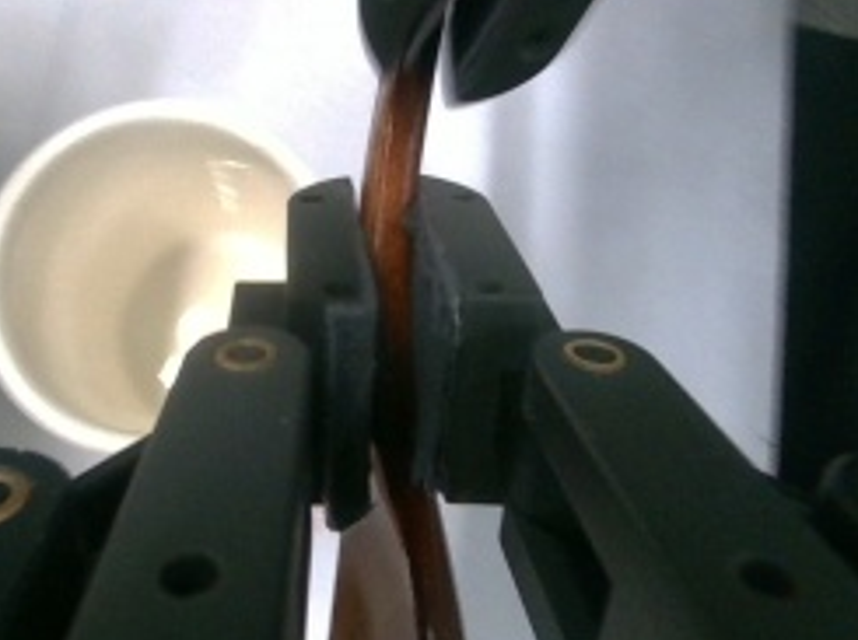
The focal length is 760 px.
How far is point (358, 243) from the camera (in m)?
0.08
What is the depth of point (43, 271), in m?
0.14
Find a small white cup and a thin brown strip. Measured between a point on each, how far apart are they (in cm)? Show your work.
Small white cup: at (127, 264), depth: about 17.3 cm
Thin brown strip: at (390, 159), depth: about 8.5 cm
Gap in the image plane: about 5.2 cm
Depth gap = 17.3 - 8.5 = 8.8 cm
Total distance = sqrt(gap in the image plane^2 + depth gap^2) = sqrt(5.2^2 + 8.8^2) = 10.2 cm
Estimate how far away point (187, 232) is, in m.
0.18
